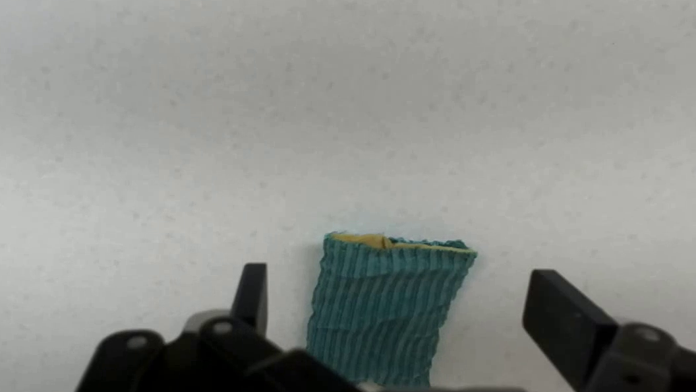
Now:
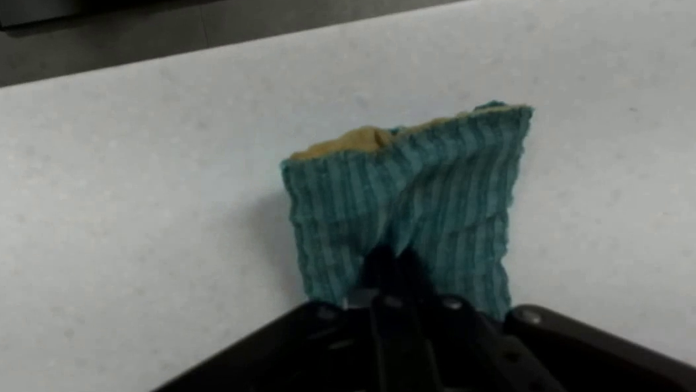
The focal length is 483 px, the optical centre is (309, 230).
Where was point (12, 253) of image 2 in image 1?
[137, 42]
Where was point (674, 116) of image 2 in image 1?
out of view
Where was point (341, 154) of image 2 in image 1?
moved
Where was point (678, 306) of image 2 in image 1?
[615, 120]
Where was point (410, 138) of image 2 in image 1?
moved
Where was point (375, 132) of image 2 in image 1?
moved
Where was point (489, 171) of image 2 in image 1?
moved
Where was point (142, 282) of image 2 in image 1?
[219, 69]
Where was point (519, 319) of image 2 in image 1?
on the gripper
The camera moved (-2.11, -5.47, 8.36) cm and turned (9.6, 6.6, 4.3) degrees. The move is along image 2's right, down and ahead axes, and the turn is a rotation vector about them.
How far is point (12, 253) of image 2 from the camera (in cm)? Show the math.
Match in image 1: (137, 42)
Lens distortion: small
Corrected for the turn = (137, 42) rotated by (-9.6, -6.6, -4.3) degrees = (71, 139)
Disparity in y = 139 − 253 = -114 px
Pixels from centre = 139 − 230 = -91 px
Depth = (focal length × move down − pixels from centre × move ahead) / disparity = (483 × (-5.47) − (-91) × 8.36) / (-114) = (-2642.01 − (-760.76)) / (-114) = -1881.25 / (-114) = 16.5 cm
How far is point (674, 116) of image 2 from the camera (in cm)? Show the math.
Match in image 1: out of view, so can't triangulate
Depth ≈ 18.1 cm
